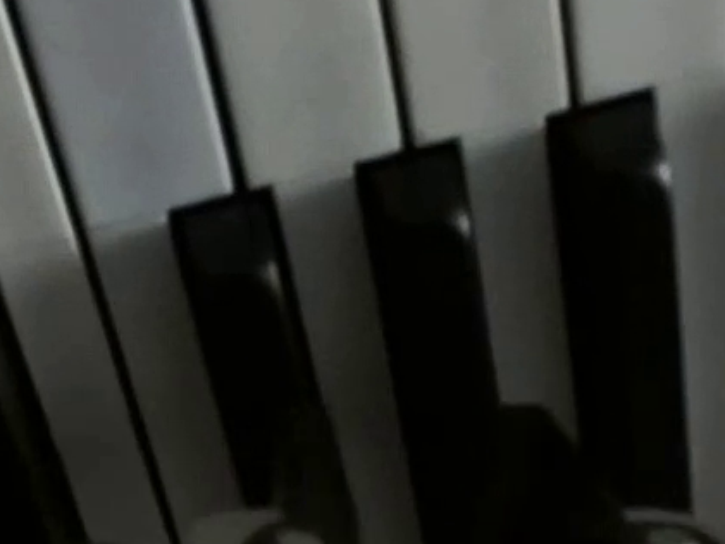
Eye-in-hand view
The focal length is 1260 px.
Query: I need to know: is the point at (73, 138) over 0.3 m from the camera?
Result: no
Query: how far away is the point at (507, 345) from the camera in this shot
(in m) Just the number.
Result: 0.196
Query: Let me know the depth of the point at (706, 95). (in m) Just the number.
Result: 0.187
Query: From where this photo was taken, how far away is the point at (136, 429)? (in m) Just the number.
Result: 0.192
Query: How far off is the point at (677, 326) from whoever took this picture? (in m) Just the number.
Result: 0.191
Query: What's the range from the camera to the point at (400, 98)? (in m) Just the number.
Result: 0.179
Query: From the camera, how far is the point at (517, 364)? (in m) Just the number.
Result: 0.198
